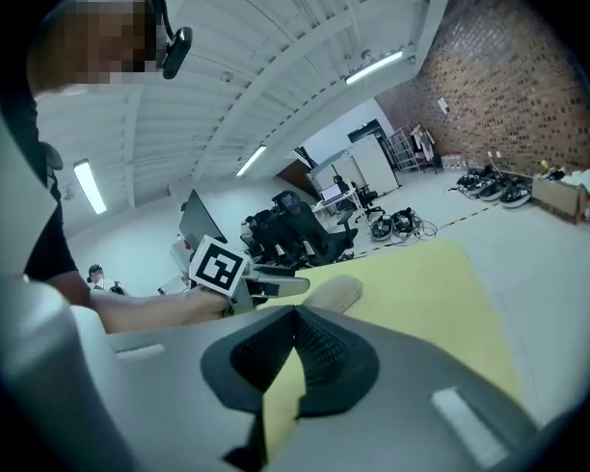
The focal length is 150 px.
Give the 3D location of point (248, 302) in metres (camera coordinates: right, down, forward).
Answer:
(-0.068, 0.097, 0.196)

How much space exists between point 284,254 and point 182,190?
2937mm

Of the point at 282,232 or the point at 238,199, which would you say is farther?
the point at 238,199

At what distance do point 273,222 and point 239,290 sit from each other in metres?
1.845

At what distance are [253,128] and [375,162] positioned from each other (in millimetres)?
3440

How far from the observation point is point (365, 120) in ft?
17.286

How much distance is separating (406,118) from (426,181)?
9.194ft

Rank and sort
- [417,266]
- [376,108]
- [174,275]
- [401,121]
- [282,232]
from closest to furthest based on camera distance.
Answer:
[417,266], [282,232], [174,275], [401,121], [376,108]

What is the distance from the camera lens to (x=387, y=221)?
190.6 cm

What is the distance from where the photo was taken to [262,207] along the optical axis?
4.464 metres

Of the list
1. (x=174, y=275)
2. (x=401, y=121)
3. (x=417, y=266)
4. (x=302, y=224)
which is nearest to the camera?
(x=417, y=266)

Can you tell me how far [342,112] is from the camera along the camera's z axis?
2.796m

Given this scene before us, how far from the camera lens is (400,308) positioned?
208mm

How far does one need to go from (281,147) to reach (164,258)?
12.973 ft

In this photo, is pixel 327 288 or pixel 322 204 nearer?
pixel 327 288

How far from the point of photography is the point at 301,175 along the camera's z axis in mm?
4640

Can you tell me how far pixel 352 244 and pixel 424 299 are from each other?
1229 millimetres

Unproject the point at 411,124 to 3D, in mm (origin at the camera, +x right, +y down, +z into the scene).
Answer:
(3891, -3760, 3357)

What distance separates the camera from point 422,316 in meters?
0.168

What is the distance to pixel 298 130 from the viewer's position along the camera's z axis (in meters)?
3.321

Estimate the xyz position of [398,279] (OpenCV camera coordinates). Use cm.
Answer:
(22.5, 9.6, 26.9)

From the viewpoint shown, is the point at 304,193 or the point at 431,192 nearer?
the point at 431,192

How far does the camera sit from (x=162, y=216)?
8.295 feet
